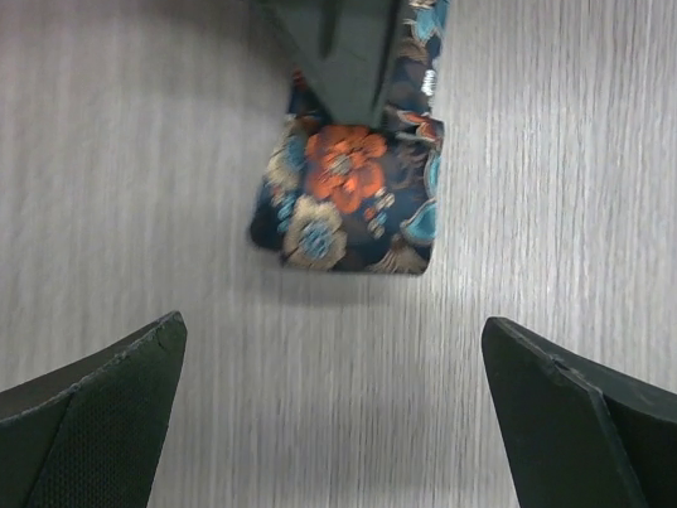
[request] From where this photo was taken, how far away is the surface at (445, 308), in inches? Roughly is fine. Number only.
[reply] 8
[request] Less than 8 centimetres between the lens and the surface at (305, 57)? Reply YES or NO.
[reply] NO
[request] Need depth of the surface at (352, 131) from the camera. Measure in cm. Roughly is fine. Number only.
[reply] 16
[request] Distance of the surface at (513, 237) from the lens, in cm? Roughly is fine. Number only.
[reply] 20
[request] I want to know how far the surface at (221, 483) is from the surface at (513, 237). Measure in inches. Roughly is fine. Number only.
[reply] 6
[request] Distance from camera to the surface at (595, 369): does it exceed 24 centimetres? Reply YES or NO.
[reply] NO
